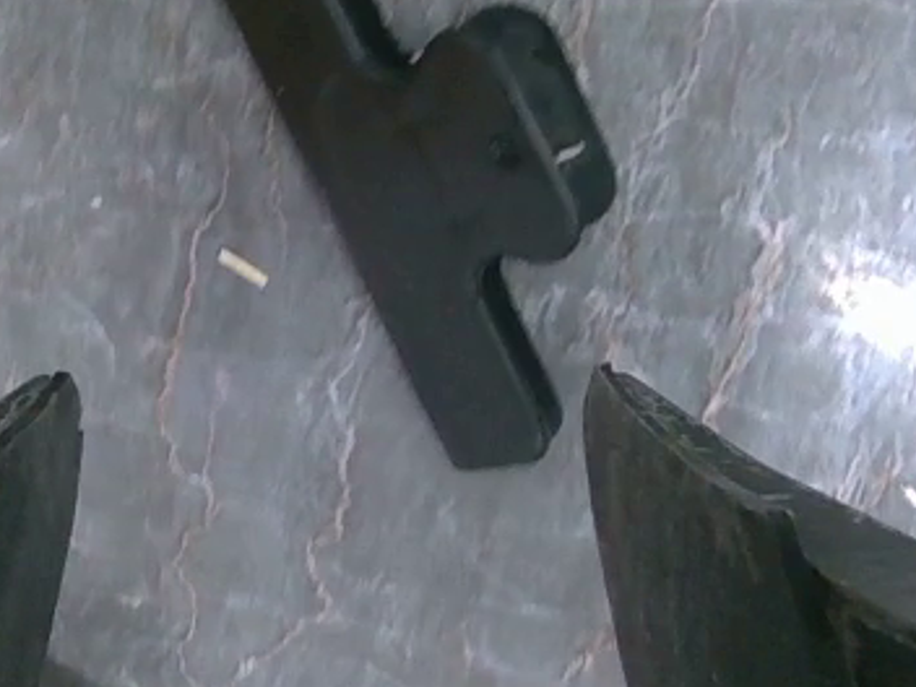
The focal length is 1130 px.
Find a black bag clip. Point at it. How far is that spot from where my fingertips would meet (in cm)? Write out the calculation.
Where the fingertips would meet: at (335, 399), depth ≈ 14.9 cm
Black bag clip: at (412, 165), depth ≈ 17.8 cm
Forward = object depth - fingertip depth = 17.8 - 14.9 = 2.9 cm
Right of the fingertips ≈ 1.2 cm
Down from the fingertips ≈ -3.3 cm
Total distance = √(forward² + right² + down²) = √(2.9² + 1.2² + (-3.3)²) = 4.6 cm
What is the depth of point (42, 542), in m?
0.13
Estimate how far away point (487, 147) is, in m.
0.17
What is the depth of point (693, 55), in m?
0.17
